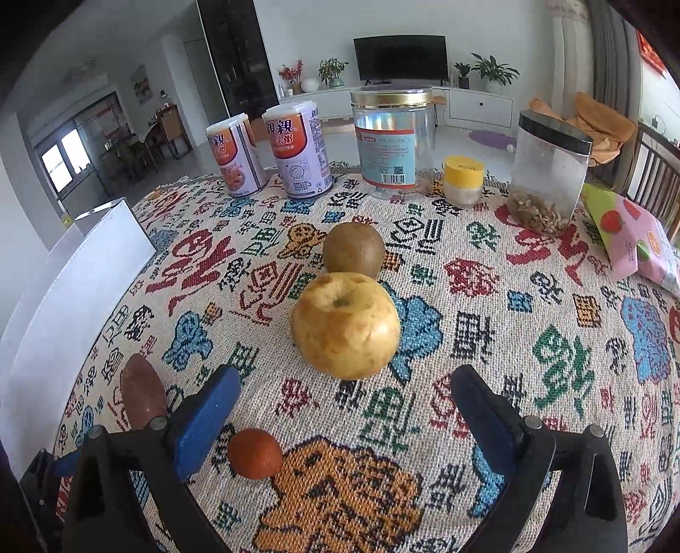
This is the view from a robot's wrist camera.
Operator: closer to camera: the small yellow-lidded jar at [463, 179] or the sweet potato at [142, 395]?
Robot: the sweet potato
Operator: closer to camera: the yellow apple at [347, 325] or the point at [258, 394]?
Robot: the yellow apple at [347, 325]
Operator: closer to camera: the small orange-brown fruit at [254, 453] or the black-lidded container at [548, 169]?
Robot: the small orange-brown fruit
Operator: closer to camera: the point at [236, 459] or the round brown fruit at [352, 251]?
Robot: the point at [236, 459]
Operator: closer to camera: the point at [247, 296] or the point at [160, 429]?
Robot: the point at [160, 429]
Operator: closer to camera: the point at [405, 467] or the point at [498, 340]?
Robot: the point at [405, 467]
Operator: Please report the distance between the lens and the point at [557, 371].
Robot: 5.2 in
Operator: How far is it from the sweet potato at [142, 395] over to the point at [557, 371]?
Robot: 11.4 in
